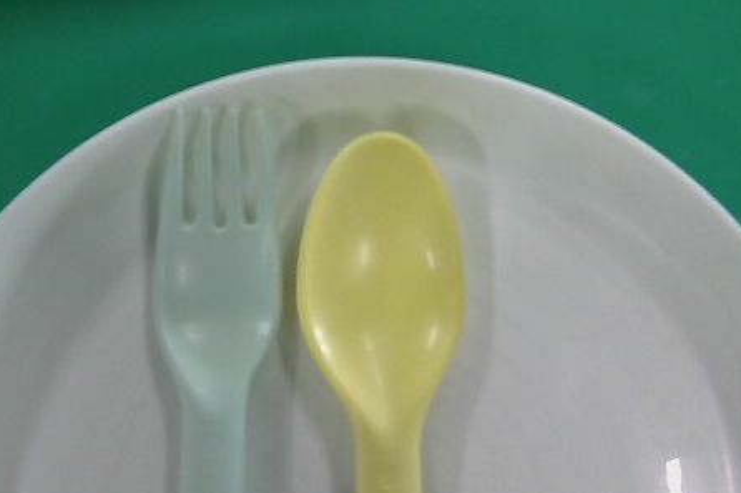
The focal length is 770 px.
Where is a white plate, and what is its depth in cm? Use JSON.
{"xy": [602, 379], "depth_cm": 15.5}
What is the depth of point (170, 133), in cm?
15.2
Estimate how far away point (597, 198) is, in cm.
15.4
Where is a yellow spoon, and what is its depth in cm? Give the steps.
Location: (381, 279)
Edges: (303, 337), (461, 337)
Apparent size = 461 - 303 = 158 px
Real size ≈ 3.1 cm
Depth = focal length * real size / apparent size = 770 * 3.1 / 158 = 15.1 cm
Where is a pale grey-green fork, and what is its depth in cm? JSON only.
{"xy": [215, 297], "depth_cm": 15.2}
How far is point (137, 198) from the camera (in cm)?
15.5
